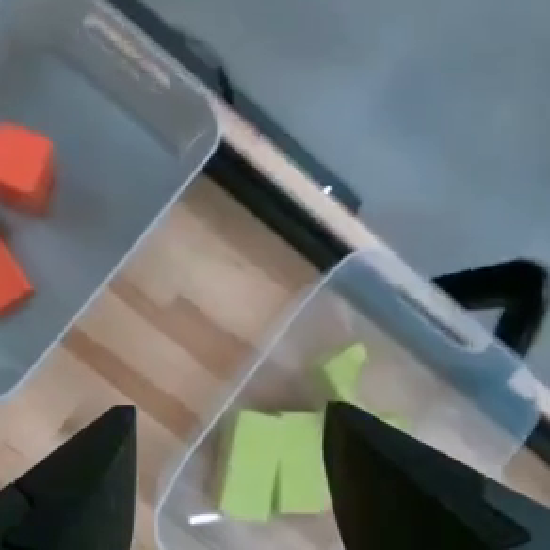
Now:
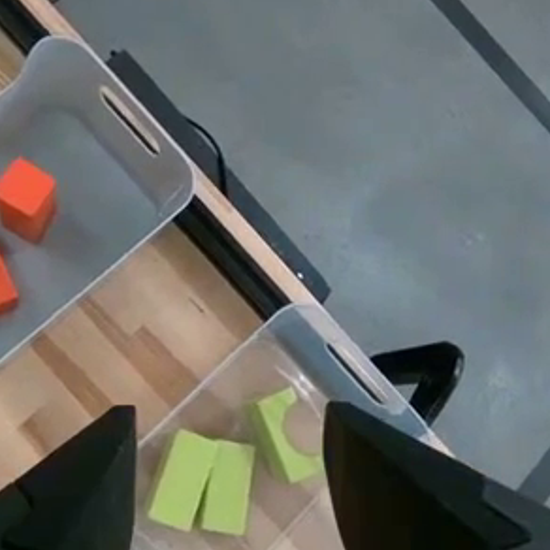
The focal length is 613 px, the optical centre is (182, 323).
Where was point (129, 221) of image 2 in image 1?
[146, 178]
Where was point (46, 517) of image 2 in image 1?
on the gripper
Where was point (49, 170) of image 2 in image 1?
[41, 130]
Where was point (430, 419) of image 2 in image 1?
[523, 349]
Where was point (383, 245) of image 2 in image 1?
[402, 135]
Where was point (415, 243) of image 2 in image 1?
[436, 128]
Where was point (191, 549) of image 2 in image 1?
[268, 532]
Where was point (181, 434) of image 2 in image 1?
[244, 411]
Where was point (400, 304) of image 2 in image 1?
[427, 196]
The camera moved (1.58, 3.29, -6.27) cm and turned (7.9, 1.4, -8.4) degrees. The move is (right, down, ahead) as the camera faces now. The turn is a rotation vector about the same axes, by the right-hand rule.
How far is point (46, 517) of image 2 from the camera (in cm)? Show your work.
Match in image 1: it moves with the camera, so can't triangulate
Depth by eye ≈ 6.6 cm
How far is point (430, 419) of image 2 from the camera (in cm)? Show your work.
Match in image 1: (523, 349)
Lens distortion: small
With the camera's turn undone = (523, 349) rotated by (-7.9, -1.4, 8.4) degrees = (497, 483)
Shift in x = 497 - 430 = 67 px
Pixels from centre = 497 - 182 = 315 px
Depth = (focal length * move right - pixels from centre * move ahead) / shift = (613 * 1.58 - 315 * (-6.27)) / 67 = (968.54 - (-1975.05)) / 67 = 2943.59 / 67 = 43.9 cm
